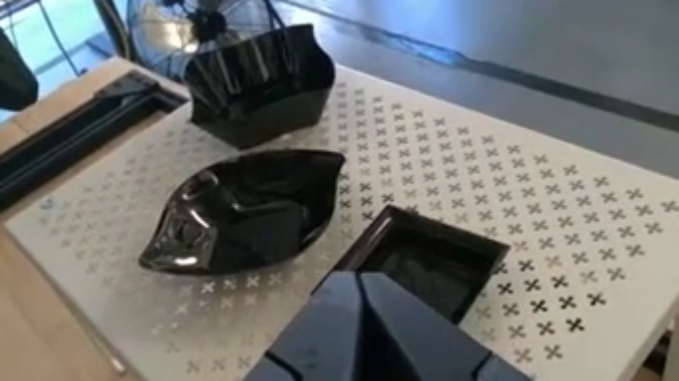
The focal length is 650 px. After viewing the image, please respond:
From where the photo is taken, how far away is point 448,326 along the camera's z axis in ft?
0.278

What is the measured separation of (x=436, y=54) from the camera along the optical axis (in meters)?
2.361

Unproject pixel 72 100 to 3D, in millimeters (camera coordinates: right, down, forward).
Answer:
(-331, -111, 781)

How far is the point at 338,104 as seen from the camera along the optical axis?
402 mm

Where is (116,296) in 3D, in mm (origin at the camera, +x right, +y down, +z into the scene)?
(-112, 53, 318)

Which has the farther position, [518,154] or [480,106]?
[480,106]

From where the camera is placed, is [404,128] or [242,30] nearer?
[404,128]

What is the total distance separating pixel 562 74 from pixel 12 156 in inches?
71.44

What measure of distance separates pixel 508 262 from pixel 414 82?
2.016 meters

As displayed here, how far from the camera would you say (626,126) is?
1870 millimetres

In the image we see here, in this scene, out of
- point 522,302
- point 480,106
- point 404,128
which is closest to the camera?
point 522,302

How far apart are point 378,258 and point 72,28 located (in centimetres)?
325.6

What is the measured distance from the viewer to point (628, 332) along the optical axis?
0.826ft

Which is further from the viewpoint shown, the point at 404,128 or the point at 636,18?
the point at 636,18

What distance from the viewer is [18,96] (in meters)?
0.230

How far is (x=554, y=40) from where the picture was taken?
227.1cm

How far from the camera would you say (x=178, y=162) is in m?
0.396

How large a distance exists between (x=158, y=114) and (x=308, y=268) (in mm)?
487

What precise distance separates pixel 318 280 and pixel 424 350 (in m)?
0.226

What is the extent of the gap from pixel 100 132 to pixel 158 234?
0.445 m

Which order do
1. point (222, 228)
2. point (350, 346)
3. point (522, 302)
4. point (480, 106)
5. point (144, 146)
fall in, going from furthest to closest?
point (480, 106) > point (144, 146) > point (222, 228) > point (522, 302) > point (350, 346)

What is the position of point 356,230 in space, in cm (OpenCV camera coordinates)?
(0.8, 2.0, 32.3)

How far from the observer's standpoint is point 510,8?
2.502m
